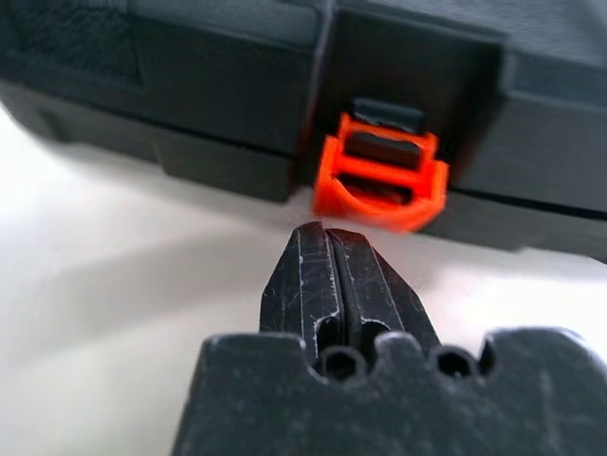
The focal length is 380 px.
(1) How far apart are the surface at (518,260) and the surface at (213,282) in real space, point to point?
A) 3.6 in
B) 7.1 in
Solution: A
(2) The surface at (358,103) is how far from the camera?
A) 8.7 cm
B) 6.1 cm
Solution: A
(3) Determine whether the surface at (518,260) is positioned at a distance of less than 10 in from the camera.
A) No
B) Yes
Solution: B
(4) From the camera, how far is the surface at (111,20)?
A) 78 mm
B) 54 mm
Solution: A
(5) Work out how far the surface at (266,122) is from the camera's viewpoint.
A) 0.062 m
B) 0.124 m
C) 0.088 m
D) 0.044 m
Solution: C
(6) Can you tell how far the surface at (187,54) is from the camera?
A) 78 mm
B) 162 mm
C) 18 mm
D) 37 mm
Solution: A
